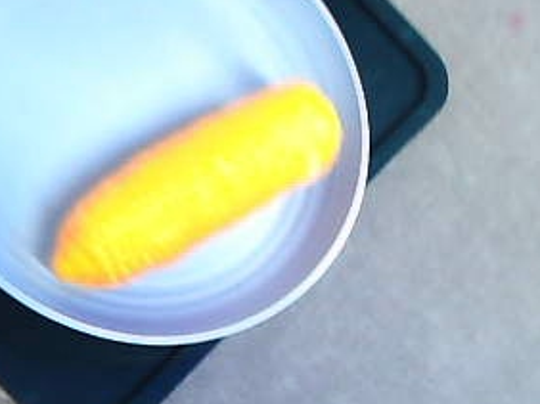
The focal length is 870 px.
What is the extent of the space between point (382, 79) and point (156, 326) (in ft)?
0.600

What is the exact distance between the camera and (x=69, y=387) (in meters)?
0.352

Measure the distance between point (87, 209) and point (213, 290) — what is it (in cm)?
6.7

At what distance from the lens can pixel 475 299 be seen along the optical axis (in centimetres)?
43.6

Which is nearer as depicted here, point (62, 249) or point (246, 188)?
point (62, 249)

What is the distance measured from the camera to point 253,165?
38.8 centimetres

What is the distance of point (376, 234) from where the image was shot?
43.0 cm

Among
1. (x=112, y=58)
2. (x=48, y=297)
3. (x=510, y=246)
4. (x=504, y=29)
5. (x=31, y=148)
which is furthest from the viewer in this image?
(x=504, y=29)

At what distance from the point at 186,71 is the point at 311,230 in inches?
3.83

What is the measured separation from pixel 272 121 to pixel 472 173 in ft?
0.403

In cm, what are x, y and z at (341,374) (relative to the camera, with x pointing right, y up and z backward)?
(3.3, -7.9, -39.8)

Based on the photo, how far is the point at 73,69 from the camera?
15.76 inches

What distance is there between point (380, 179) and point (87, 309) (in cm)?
16.7

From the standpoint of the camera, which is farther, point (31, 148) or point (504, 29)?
point (504, 29)

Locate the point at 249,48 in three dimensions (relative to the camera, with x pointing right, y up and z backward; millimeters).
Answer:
(-10, 75, -433)

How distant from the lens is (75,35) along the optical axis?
40.5 centimetres

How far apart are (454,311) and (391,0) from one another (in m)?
0.169

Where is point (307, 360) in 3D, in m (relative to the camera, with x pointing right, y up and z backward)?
(0.017, -0.073, -0.395)

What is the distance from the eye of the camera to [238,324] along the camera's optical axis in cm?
37.2

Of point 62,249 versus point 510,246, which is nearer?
point 62,249

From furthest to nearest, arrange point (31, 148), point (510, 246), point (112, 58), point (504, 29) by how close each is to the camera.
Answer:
point (504, 29)
point (510, 246)
point (112, 58)
point (31, 148)

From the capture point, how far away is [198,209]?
0.377 m

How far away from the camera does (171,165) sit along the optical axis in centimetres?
37.8
